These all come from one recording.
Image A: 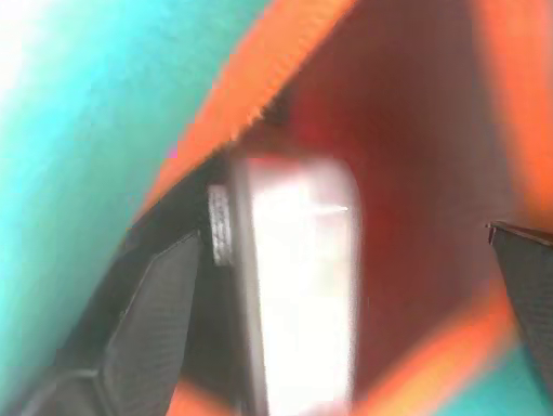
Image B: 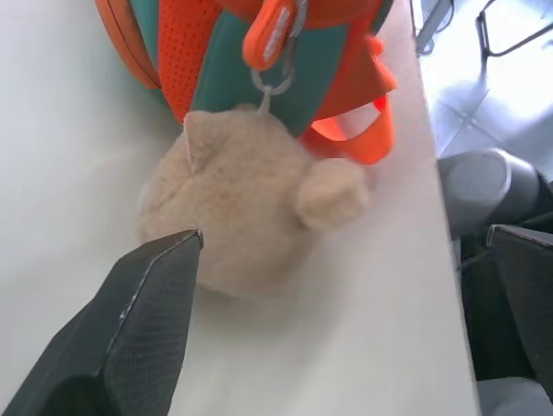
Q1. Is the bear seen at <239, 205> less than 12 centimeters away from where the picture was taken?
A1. No.

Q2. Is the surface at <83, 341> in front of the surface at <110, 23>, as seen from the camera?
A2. Yes.

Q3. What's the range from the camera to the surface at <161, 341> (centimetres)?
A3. 7.7

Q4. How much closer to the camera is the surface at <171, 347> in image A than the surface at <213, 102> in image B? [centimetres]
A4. 7.2

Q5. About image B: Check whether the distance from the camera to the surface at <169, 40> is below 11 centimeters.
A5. No.

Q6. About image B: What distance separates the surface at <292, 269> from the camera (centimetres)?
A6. 16.6

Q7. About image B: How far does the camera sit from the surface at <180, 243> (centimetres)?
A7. 9.1

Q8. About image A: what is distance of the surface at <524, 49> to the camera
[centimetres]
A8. 7.2

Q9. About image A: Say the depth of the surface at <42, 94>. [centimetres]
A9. 5.6

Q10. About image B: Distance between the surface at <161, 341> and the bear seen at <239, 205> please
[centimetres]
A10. 8.2

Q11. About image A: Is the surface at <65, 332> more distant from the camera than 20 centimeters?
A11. No.

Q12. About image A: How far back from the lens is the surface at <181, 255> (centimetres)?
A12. 8.1

